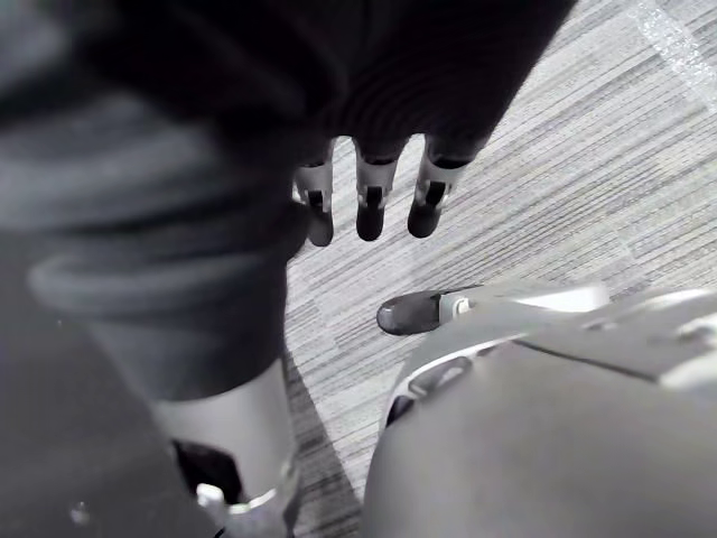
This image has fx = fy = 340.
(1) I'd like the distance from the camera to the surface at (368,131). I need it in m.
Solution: 0.080 m.
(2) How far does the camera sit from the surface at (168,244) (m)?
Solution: The camera is 0.047 m from the surface at (168,244).
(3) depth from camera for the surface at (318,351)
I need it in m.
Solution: Roughly 0.634 m from the viewpoint.
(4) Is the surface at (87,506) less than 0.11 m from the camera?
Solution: no
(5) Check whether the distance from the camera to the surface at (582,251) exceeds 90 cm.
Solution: no
